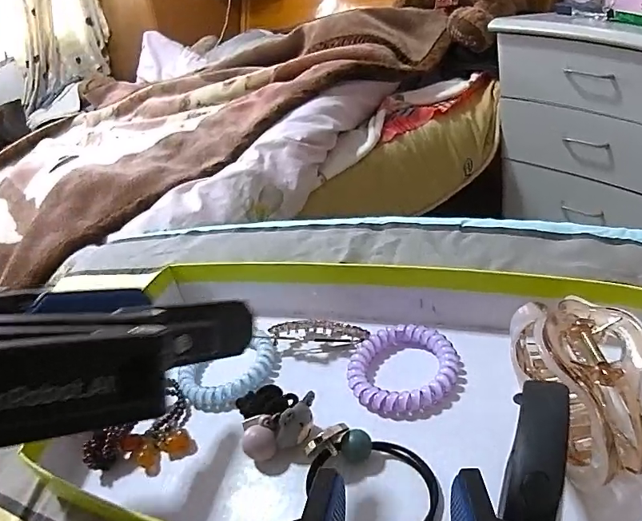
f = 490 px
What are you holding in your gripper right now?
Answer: Nothing
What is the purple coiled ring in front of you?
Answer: A spiral hair tie
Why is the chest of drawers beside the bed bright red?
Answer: It isn't red; it's pale grey.
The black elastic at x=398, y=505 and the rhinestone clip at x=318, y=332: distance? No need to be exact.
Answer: about 112 mm
